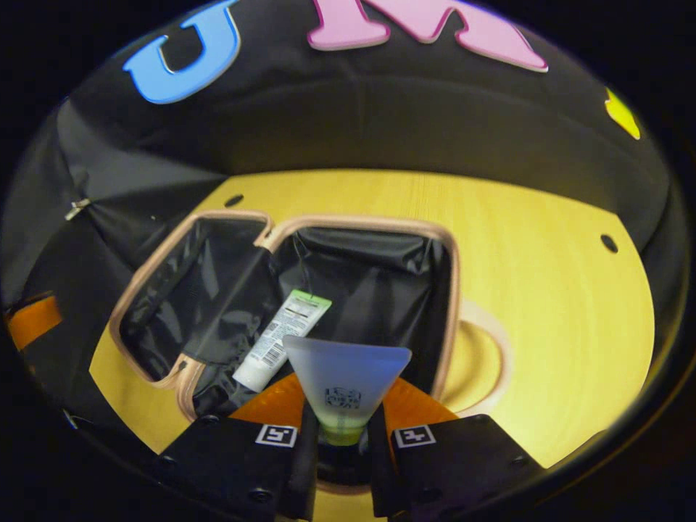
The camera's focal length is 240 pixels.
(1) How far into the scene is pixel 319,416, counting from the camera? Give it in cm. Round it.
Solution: 8 cm.
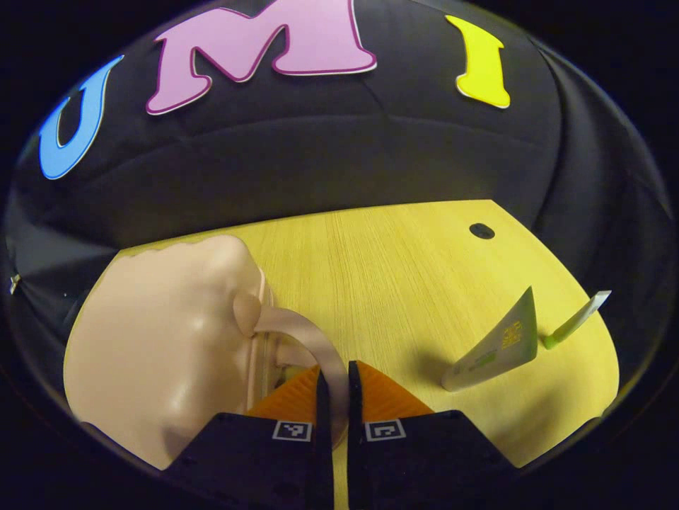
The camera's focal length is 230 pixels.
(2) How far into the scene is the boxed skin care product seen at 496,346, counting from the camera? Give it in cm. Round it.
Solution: 11 cm.
